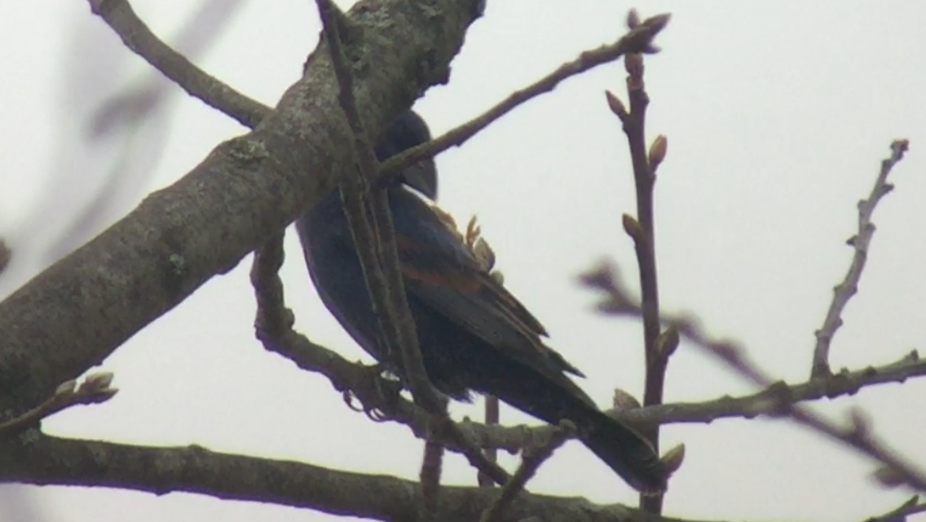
At full length, the vertical twig at (642, 236) measures close to thirteen centimetres.
The depth of the vertical twig at (642, 236) is fifty-one centimetres.
